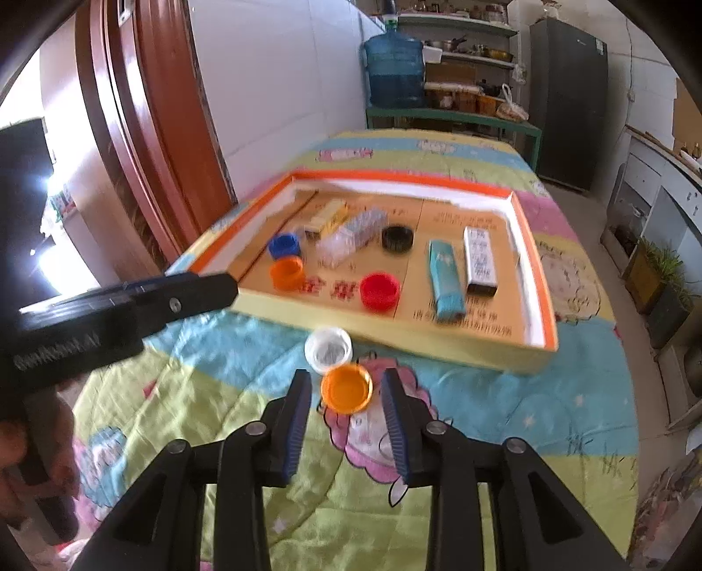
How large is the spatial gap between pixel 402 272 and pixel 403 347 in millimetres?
79

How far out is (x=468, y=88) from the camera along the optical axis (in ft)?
2.674

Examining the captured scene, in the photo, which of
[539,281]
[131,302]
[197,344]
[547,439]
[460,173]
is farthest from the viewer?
[460,173]

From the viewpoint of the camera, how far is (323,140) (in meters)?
0.640

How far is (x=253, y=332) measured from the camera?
0.202 meters

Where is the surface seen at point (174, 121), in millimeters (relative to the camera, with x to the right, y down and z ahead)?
(-224, -238, 230)

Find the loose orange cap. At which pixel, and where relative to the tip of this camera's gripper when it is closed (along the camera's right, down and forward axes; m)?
[347,389], offset (-0.002, 0.013, 0.028)

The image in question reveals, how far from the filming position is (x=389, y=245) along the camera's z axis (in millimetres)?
241

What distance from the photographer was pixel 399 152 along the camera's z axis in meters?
0.469

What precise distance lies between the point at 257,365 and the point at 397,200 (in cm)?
25.3

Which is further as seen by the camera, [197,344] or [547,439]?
[197,344]

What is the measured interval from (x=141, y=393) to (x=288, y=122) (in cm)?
55.6

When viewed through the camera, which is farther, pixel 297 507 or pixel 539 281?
pixel 539 281

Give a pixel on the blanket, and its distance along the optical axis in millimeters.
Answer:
(211, 395), 168 millimeters

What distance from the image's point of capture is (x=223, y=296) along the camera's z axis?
0.411 ft

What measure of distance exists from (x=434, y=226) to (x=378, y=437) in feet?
0.712

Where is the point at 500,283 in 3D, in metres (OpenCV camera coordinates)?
(0.131, -0.020, 0.207)

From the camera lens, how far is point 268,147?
1.403 feet

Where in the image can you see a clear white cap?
[328, 349]

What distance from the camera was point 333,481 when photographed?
0.127 m
